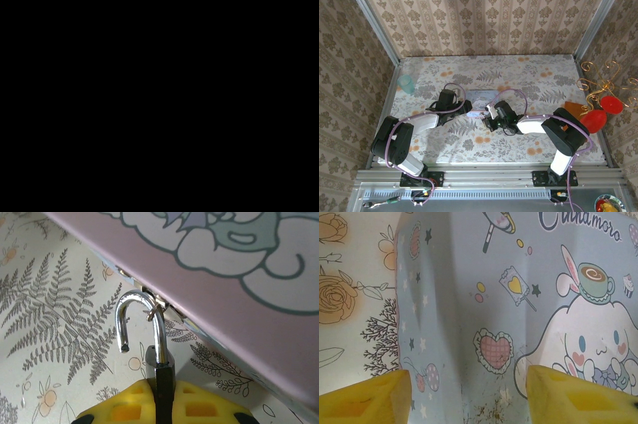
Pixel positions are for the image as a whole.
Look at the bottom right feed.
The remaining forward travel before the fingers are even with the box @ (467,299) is 0.2 inches.
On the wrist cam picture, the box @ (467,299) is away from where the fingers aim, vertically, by 1.3 inches up.
